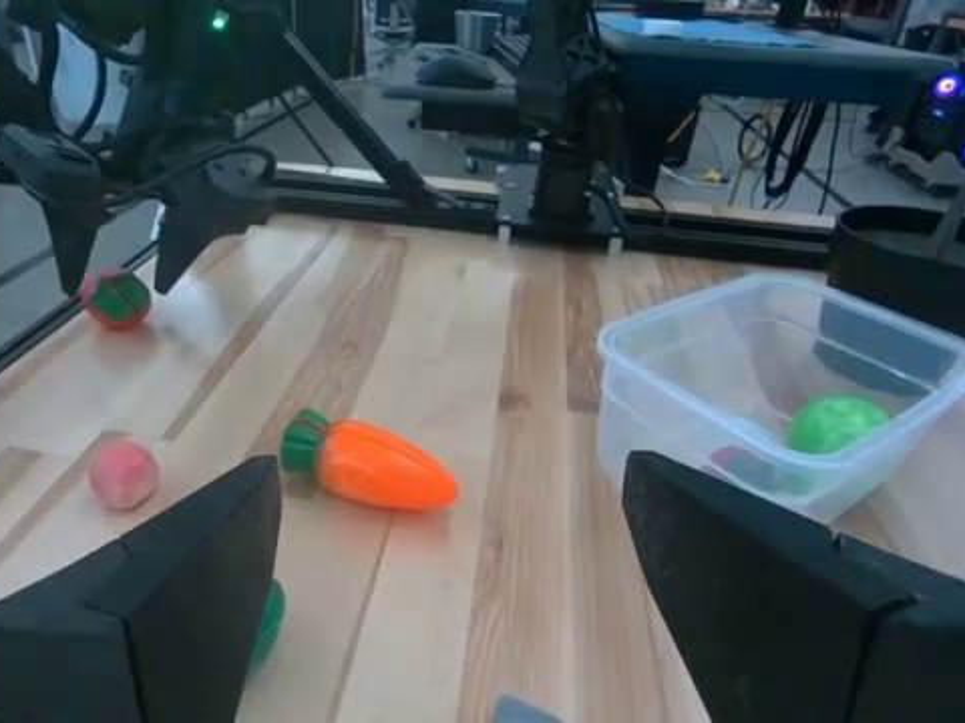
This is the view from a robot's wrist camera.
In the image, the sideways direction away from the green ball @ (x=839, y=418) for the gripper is left.
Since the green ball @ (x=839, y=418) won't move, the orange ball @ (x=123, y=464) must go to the right in the image to meet it.
